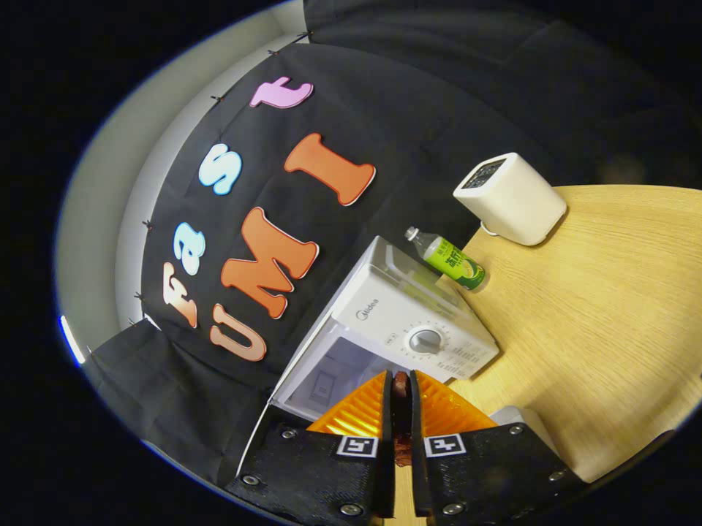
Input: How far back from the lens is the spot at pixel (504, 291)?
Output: around 350mm
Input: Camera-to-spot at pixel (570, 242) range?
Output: around 246mm
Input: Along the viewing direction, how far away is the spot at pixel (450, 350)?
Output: around 263mm
